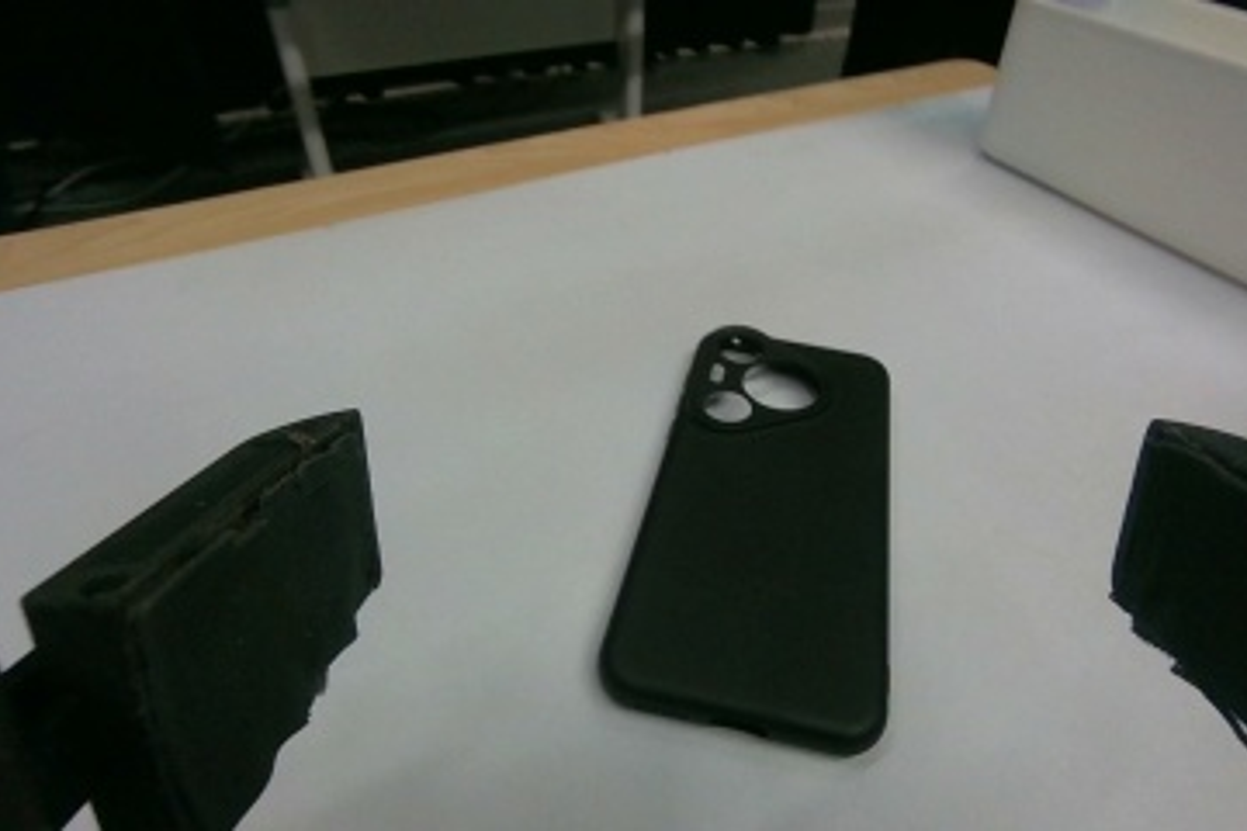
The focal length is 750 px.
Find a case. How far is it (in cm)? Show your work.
Location: (756, 528)
Edge pixels: (650, 509), (886, 561)
Size in pixels = √((886 − 650)² + (561 − 509)²) = 242 px
Actual size ≈ 7.5 cm
Distance from the camera = focal length × actual size ÷ size in pixels = 750 × 7.5 ÷ 242 = 23.2 cm
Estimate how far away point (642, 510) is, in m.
0.251
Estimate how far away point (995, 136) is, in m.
0.461
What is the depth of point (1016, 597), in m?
0.234
